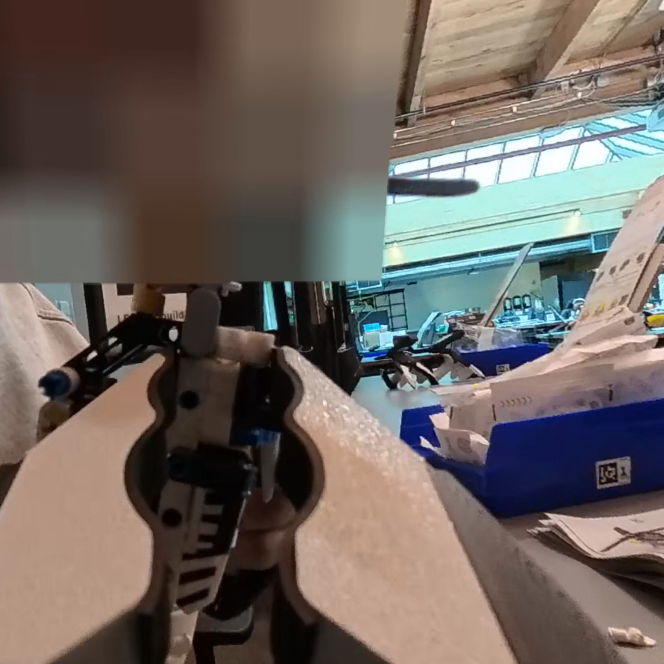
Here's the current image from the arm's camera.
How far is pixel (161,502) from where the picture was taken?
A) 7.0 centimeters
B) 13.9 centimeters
B
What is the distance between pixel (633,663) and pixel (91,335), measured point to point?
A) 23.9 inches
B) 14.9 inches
A
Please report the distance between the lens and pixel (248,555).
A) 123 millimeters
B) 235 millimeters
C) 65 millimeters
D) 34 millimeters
B
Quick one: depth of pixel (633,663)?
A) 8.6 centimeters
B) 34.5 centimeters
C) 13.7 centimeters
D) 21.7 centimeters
B
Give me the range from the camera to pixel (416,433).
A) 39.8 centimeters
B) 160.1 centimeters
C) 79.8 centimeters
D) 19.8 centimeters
C
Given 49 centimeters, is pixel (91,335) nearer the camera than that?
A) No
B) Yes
A
